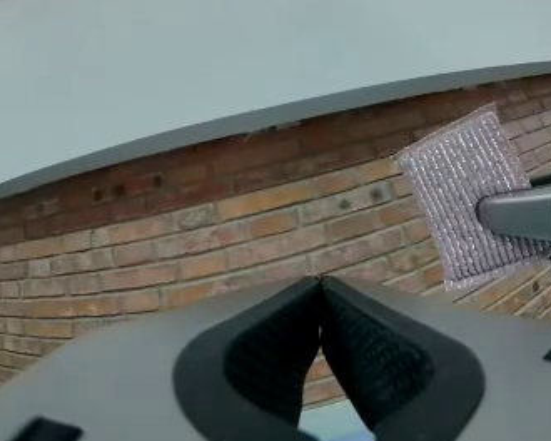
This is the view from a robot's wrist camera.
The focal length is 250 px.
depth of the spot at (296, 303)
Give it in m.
0.098 m
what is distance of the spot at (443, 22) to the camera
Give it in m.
0.437 m
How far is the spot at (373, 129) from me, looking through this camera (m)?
0.588 m
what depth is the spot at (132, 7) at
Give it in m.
0.533 m
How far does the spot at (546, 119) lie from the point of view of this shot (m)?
0.540 m
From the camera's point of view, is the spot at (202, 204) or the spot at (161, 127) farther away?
The spot at (202, 204)
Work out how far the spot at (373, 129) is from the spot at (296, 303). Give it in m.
0.608 m
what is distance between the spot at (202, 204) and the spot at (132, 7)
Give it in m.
0.619 m
